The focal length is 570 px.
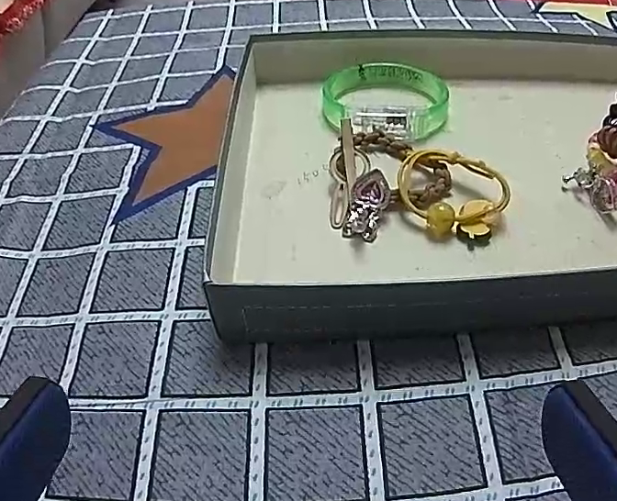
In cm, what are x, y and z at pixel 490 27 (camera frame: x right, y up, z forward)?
(15.2, 18.4, 42.8)

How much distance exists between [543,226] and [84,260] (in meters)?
0.218

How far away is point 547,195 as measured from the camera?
0.874 feet

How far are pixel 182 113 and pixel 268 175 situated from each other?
92 mm

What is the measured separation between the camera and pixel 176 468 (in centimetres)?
18.2

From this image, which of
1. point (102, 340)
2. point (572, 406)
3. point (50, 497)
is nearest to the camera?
point (572, 406)

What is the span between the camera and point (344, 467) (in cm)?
18.0

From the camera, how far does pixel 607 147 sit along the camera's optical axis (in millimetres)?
269

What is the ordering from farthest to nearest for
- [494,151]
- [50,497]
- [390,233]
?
1. [494,151]
2. [390,233]
3. [50,497]

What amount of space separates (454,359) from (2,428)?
0.165m

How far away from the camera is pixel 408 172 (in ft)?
0.877

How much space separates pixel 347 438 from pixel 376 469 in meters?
0.016

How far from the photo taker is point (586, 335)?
0.690 feet

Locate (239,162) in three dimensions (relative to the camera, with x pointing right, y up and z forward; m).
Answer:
(-0.034, 0.043, 0.278)

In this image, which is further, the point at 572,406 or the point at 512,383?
the point at 512,383

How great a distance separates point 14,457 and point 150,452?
111mm

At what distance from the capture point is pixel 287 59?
34.9cm

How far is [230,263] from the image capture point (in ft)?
0.787

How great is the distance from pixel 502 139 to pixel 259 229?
0.147 meters

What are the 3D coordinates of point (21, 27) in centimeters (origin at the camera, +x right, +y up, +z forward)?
(-66.4, 50.8, 111.5)

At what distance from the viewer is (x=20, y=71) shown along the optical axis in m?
1.160

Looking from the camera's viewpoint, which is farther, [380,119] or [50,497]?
[380,119]
